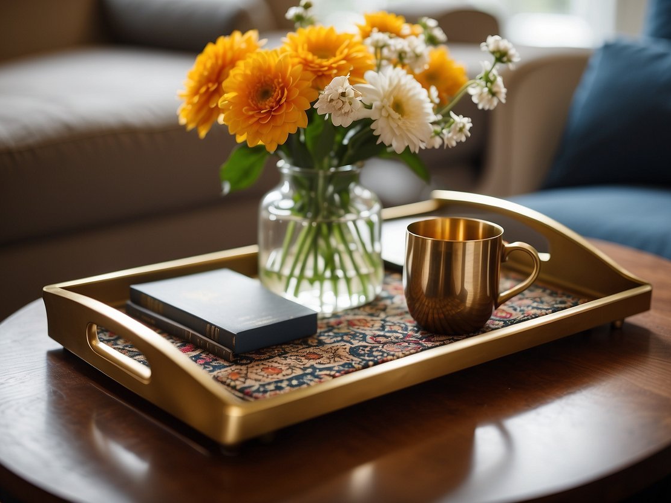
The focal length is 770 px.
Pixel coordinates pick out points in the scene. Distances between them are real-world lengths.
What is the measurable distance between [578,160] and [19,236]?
112 centimetres

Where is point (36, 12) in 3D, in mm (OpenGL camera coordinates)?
(-889, 710, -2289)

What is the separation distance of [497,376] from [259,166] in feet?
1.21

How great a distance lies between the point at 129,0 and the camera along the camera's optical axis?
91.8 inches

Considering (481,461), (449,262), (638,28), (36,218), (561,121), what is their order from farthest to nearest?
1. (638,28)
2. (561,121)
3. (36,218)
4. (449,262)
5. (481,461)

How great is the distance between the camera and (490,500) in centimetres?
51

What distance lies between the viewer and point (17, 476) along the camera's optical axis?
540mm

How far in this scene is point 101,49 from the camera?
2.32m

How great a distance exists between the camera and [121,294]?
34.6 inches

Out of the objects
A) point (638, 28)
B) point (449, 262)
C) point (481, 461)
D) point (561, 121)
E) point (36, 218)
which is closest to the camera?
point (481, 461)

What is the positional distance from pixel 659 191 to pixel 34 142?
1.19 m

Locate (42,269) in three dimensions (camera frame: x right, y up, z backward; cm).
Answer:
(-55, -3, -144)

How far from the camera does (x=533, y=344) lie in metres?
0.75

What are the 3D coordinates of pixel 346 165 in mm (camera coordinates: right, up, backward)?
(12, 94, -847)

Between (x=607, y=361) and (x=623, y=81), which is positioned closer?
(x=607, y=361)

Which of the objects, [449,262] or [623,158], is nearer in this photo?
[449,262]

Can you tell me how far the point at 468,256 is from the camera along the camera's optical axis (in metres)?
0.72

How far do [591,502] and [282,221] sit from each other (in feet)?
1.47

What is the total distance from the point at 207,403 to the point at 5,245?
97cm

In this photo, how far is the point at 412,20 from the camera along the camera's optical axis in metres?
2.24

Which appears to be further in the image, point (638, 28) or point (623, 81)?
point (638, 28)

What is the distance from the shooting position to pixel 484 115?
78.3 inches

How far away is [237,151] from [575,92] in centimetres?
124
